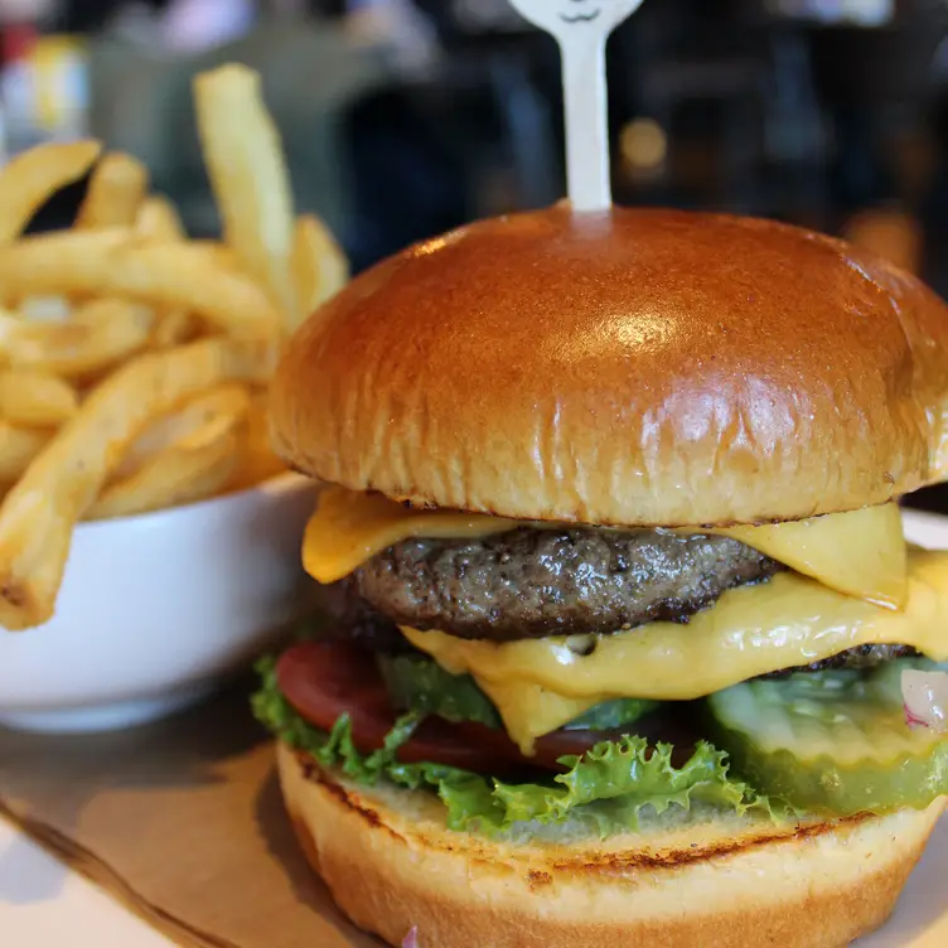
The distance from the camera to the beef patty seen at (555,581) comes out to 260 millimetres.
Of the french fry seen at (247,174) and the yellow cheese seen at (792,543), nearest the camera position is the yellow cheese.
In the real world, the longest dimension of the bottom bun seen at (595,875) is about 92 millimetres.
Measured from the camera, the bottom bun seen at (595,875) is 256 millimetres away.
